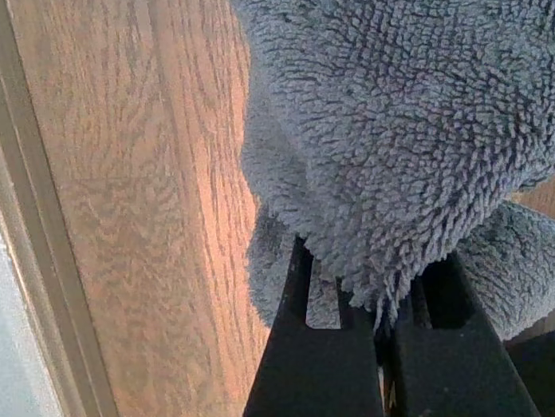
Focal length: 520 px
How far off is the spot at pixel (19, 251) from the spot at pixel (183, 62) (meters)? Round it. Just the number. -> 0.23
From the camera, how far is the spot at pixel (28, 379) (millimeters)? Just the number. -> 519
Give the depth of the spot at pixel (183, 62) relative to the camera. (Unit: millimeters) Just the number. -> 468
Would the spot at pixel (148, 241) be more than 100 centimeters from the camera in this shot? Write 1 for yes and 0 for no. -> 0
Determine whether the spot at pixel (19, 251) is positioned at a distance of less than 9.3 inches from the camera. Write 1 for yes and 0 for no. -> 0
